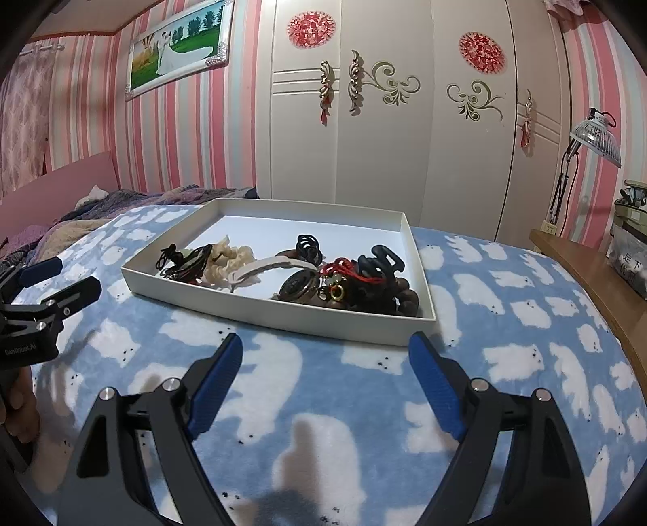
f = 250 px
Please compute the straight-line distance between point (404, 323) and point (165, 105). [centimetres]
Approximately 248.8 centimetres.
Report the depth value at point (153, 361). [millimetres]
Approximately 160 millimetres.
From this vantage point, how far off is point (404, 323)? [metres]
Approximately 0.180 metres.
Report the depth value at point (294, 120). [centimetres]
Approximately 96.7 centimetres.
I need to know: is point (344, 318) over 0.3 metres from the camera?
Nope.
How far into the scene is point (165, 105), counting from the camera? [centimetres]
Approximately 153.5 centimetres.
